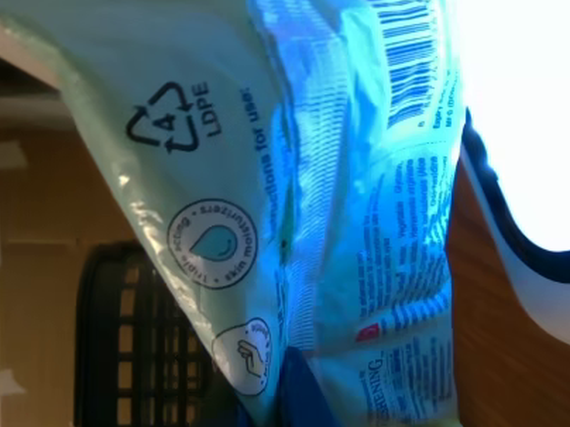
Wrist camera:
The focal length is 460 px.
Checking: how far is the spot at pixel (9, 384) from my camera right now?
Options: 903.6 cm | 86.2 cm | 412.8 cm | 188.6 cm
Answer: 86.2 cm
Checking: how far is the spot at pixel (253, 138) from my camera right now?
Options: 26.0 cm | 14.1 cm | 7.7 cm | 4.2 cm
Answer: 7.7 cm
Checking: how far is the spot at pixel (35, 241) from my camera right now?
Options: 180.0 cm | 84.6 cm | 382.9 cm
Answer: 84.6 cm
